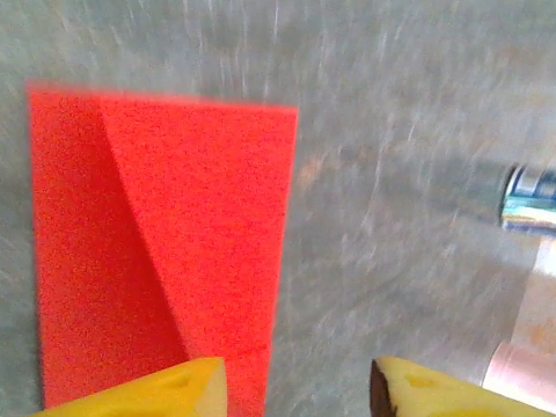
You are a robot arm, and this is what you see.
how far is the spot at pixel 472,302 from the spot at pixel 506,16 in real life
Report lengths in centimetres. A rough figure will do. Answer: It comes to 26 cm.
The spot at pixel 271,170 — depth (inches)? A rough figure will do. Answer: Roughly 7 in from the viewpoint.
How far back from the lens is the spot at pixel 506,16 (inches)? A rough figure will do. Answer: I'd say 14 in.
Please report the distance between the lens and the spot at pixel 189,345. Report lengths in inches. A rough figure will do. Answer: Approximately 7 in.
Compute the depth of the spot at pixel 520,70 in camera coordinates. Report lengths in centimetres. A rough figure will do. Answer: Approximately 40 cm.
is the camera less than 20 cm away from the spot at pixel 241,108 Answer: yes
